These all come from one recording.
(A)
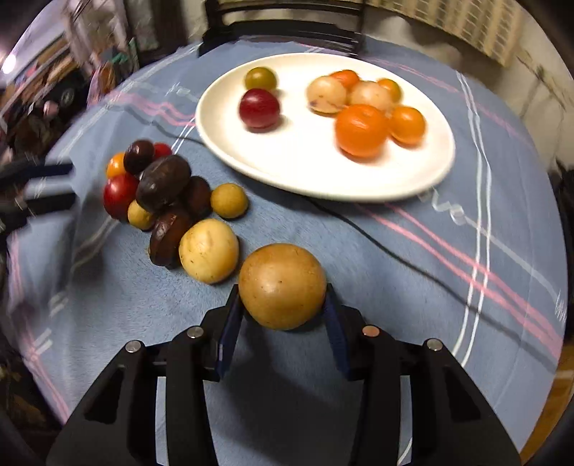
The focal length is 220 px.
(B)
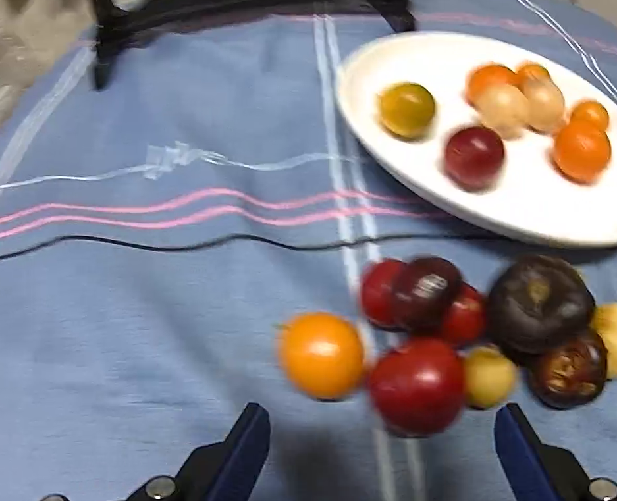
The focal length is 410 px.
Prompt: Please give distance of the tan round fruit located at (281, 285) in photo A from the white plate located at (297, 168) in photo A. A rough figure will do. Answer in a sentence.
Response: It comes to 0.10 m.

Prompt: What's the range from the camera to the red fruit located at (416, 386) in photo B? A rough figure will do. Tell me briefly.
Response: Roughly 0.14 m.

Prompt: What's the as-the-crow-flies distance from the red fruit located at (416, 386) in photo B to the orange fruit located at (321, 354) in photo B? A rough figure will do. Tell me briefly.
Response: Just about 0.04 m.

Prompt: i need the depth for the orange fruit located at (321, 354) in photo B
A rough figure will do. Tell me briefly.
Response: 0.16 m, roughly.

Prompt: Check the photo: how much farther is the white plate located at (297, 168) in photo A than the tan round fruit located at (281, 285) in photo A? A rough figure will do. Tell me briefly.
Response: 0.07 m.

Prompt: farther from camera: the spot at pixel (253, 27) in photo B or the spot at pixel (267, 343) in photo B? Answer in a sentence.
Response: It's the spot at pixel (253, 27) in photo B.

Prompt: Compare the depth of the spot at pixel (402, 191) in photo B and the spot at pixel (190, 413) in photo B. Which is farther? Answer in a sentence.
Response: The more distant is the spot at pixel (402, 191) in photo B.

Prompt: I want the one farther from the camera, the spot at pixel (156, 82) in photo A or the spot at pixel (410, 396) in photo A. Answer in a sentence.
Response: The more distant is the spot at pixel (156, 82) in photo A.

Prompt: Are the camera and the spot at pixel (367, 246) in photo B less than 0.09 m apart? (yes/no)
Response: no

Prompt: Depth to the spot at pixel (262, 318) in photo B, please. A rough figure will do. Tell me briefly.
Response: About 0.20 m from the camera.

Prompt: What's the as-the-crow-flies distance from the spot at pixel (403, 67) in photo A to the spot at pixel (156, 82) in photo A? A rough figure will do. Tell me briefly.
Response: About 0.46 m apart.

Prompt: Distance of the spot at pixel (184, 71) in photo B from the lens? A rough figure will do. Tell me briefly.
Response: Close to 0.36 m.

